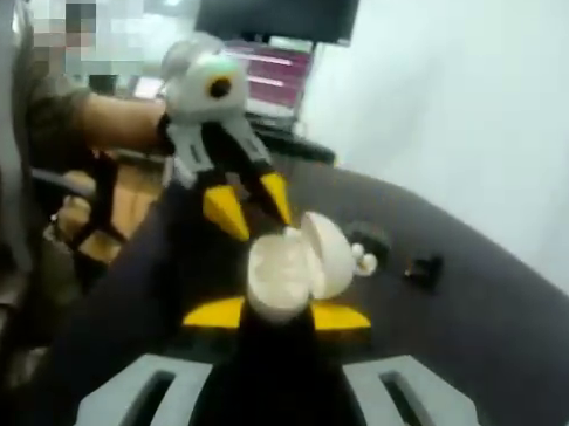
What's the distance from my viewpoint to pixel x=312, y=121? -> Roughly 1.938 meters from the viewpoint.
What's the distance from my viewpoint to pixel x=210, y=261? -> Roughly 0.163 meters from the viewpoint.
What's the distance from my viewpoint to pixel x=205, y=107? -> Roughly 0.211 meters from the viewpoint.
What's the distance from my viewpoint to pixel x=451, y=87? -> Roughly 0.610 meters from the viewpoint.
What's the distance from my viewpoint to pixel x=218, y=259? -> Roughly 0.168 meters from the viewpoint.
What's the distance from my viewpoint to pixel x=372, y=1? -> Roughly 1.055 meters from the viewpoint.
